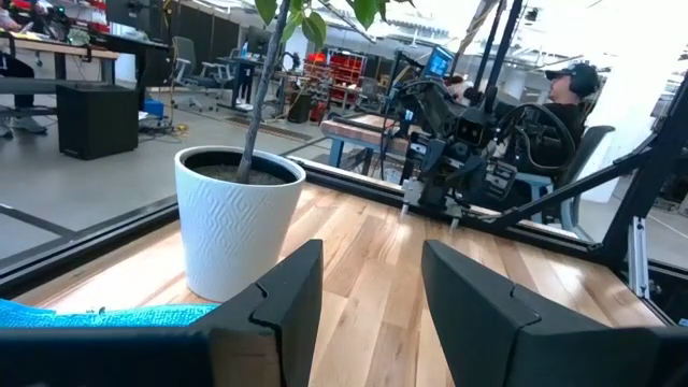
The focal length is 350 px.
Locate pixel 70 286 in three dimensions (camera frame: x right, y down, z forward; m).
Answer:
(-0.253, 0.082, 0.316)

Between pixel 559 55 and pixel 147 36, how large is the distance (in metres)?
4.898

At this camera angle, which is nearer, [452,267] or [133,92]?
[452,267]

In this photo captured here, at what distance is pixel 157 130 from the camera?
3.888 m

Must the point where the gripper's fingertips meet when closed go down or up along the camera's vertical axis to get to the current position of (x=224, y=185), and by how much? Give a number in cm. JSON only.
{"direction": "up", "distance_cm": 2.9}

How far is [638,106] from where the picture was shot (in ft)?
13.070

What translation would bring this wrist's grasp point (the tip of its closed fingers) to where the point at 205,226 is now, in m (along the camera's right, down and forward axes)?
(-0.142, 0.009, 0.215)

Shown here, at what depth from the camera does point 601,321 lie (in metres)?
0.461

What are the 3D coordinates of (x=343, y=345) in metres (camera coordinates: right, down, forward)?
(-0.003, 0.138, 0.321)

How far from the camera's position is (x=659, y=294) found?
65.8cm

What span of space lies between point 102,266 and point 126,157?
3.272m

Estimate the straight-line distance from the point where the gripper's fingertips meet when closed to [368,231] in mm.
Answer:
467

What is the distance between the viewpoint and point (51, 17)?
306.6 cm

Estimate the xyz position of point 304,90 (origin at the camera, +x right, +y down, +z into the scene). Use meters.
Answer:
(-0.587, -1.479, 4.864)

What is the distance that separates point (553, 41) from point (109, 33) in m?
5.037

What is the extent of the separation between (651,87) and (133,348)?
5.328 m

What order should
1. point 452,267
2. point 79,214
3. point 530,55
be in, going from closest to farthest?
point 452,267 < point 79,214 < point 530,55

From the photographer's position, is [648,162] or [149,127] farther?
[149,127]

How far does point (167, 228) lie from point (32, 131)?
380.2 centimetres

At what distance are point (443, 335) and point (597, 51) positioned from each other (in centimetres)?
532.7

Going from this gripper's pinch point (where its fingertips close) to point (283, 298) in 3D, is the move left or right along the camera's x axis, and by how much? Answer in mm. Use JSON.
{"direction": "left", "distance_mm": 22}

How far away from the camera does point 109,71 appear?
11.104 feet

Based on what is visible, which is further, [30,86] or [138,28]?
[138,28]

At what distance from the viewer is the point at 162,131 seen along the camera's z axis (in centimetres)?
391.8

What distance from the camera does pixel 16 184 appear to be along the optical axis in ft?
7.384

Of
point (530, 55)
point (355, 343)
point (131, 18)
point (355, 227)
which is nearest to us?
point (355, 343)

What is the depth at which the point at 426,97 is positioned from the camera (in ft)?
2.592
